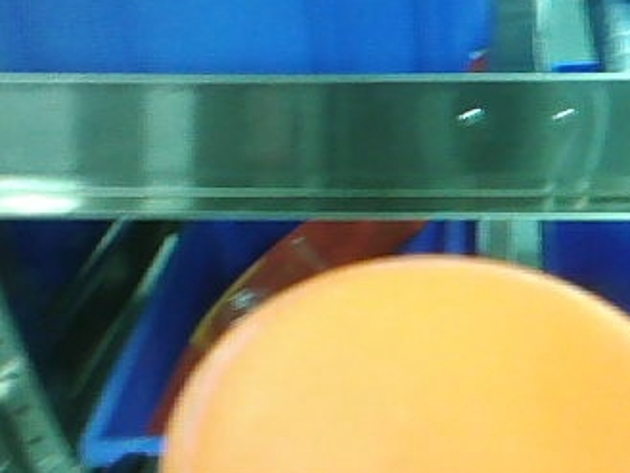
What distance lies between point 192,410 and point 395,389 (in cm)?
1.8

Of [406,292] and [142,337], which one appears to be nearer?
[406,292]

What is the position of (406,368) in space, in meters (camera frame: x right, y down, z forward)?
(0.008, 0.012, 0.085)

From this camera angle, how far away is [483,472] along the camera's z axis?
0.251ft

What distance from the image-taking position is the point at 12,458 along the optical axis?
3.087 feet

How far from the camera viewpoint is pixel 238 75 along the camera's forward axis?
547 millimetres

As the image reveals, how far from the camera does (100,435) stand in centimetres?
92.0

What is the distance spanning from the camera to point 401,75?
0.53 meters

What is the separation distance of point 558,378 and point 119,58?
52.3cm

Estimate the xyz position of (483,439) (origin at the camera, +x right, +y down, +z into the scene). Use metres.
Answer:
(0.014, 0.017, 0.079)

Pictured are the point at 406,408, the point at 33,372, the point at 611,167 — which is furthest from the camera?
the point at 33,372

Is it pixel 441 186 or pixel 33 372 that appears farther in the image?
pixel 33 372

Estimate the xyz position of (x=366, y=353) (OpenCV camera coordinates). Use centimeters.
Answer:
(0.5, 1.1, 8.7)

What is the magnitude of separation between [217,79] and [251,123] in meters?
0.03

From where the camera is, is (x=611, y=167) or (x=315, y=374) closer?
(x=315, y=374)

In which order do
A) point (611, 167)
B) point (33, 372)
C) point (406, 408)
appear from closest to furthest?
point (406, 408), point (611, 167), point (33, 372)

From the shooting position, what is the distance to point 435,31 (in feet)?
1.80

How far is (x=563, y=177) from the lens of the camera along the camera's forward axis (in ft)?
1.77

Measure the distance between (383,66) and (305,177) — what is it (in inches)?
3.19

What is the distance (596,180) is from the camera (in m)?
0.54

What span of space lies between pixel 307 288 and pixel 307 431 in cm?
1.8

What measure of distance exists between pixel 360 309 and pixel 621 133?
0.47 metres

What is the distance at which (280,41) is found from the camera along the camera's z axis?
550 mm
